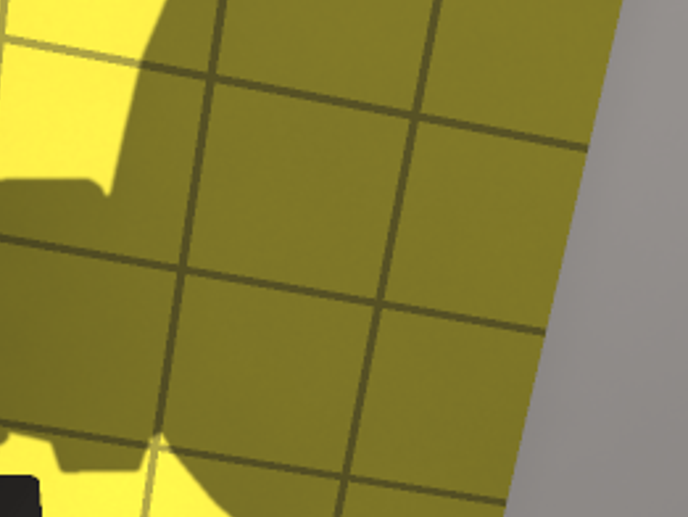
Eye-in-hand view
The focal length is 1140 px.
**Question:** What's the z-distance of the spot at (446, 399) from the camera? Measure in mm.
**Answer:** 139 millimetres

**Question:** Estimate the camera's range to the spot at (346, 278). Measure in mm.
**Answer:** 135 millimetres

**Question:** If I'm looking through this camera, how far away is the spot at (541, 267)? Measure in mm.
**Answer:** 133 millimetres

**Question:** What's the camera's distance to the spot at (504, 349)? Measure in mm.
**Answer:** 137 millimetres

**Question:** Measure the spot at (504, 349) to the spot at (133, 236), straight line. Measure in mm.
**Answer:** 45 millimetres

**Question:** Estimate how far the spot at (541, 267) lies from the spot at (446, 399) in the physical scene. Measure in mm.
**Answer:** 20 millimetres

**Question:** 60 millimetres — is the spot at (531, 48) closer than that to the camera? (yes/no)
**Answer:** no

**Question:** is the spot at (133, 236) further away than 250 millimetres from cam
(yes/no)
**Answer:** no

